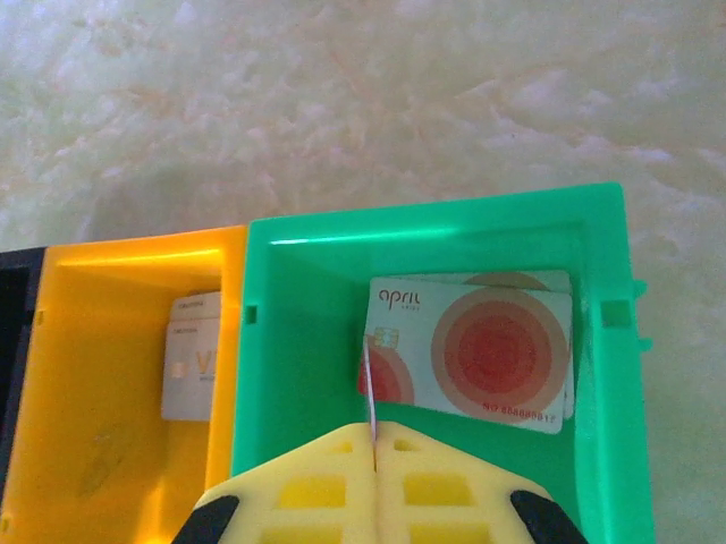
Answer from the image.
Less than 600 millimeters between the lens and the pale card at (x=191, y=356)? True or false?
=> true
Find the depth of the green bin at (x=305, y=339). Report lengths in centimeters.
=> 17.2 centimeters
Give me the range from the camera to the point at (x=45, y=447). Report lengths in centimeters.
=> 20.2 centimeters
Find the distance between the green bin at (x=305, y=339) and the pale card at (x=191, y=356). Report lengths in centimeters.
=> 10.6 centimeters
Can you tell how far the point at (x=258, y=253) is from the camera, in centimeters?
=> 15.8 centimeters
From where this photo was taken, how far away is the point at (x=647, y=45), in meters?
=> 0.191 meters
